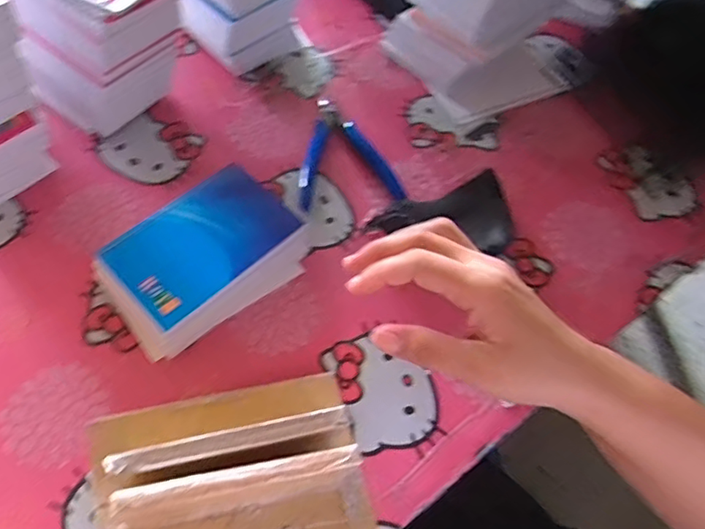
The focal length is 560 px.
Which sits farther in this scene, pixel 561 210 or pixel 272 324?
pixel 561 210

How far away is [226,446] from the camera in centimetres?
28.4

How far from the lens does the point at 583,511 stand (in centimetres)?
49.7

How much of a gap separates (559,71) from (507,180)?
16.7cm

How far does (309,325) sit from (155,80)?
24.3cm

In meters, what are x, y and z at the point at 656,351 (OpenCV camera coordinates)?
(0.675, 0.197, 1.451)

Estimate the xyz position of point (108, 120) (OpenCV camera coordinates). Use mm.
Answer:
(-202, -119, 437)

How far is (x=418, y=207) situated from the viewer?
46.5 cm

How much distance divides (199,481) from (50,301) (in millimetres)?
189

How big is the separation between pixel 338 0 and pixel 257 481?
49.1 centimetres

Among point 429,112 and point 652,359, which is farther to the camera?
point 652,359

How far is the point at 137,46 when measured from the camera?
40.6cm

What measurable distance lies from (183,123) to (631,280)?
0.39m

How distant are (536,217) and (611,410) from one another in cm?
21.8

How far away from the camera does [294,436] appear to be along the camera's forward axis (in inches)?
11.55

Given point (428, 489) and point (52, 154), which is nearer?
point (428, 489)

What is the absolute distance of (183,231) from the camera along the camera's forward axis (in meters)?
0.39

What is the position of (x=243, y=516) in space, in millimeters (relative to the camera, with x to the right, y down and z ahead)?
(-65, 148, 327)

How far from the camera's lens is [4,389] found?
1.101 ft

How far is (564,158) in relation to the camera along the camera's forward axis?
54.3 centimetres

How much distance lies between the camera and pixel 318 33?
0.58 meters

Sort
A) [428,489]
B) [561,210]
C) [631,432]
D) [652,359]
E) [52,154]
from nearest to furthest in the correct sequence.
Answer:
1. [631,432]
2. [428,489]
3. [52,154]
4. [561,210]
5. [652,359]

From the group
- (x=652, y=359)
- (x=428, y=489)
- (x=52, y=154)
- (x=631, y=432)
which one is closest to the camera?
(x=631, y=432)
